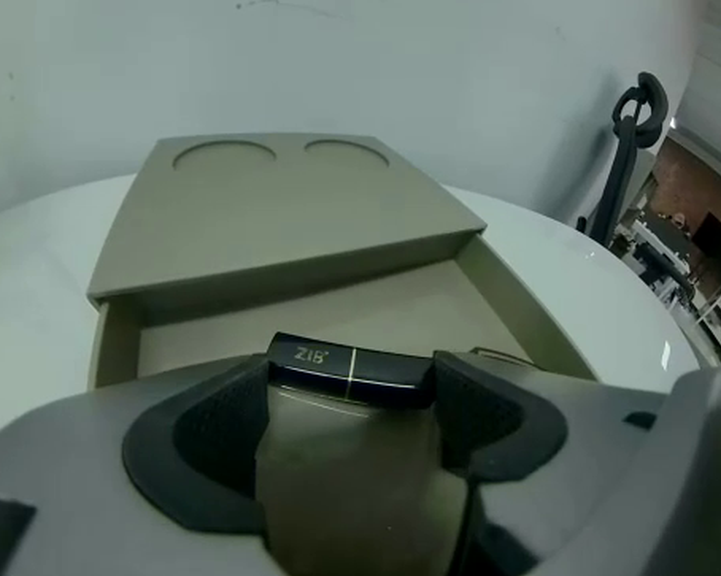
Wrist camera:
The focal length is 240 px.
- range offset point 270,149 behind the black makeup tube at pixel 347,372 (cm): 7.2
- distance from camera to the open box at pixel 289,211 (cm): 13.1
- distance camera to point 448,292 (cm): 17.8
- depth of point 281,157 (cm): 17.3
